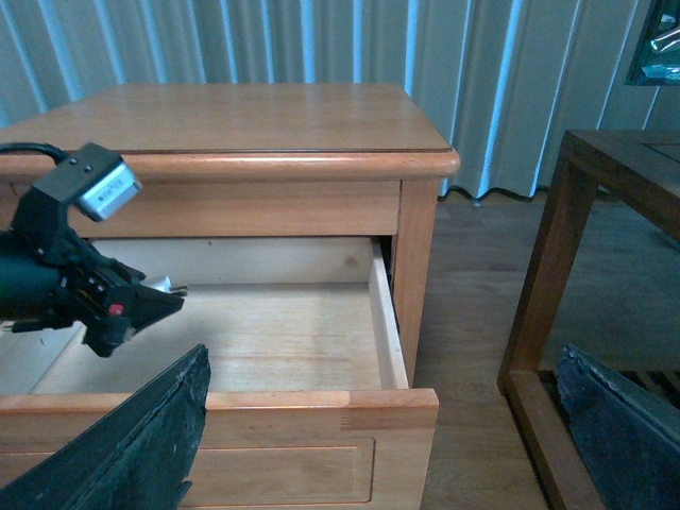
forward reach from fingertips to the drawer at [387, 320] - 9.0 in.
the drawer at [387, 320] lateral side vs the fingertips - Right.
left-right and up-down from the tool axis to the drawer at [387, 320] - 1.3 in right and 6.6 in down.
